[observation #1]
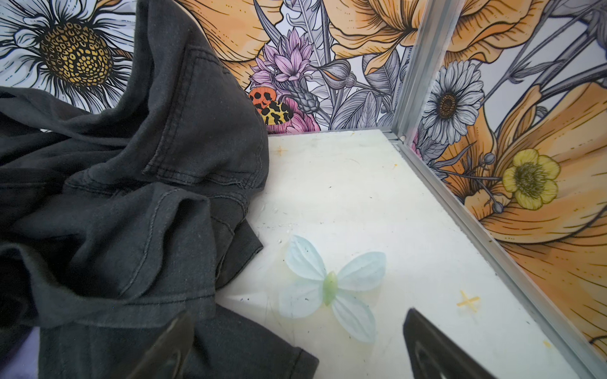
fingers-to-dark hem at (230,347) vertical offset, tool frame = down by 6.4 centimetres
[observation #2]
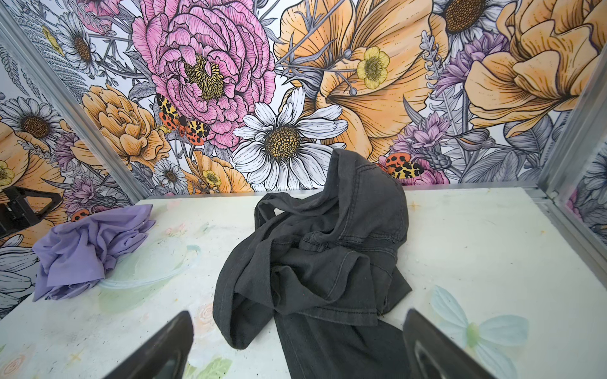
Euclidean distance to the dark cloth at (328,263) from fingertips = 21.7 centimetres
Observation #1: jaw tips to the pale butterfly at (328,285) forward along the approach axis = 8.5 centimetres
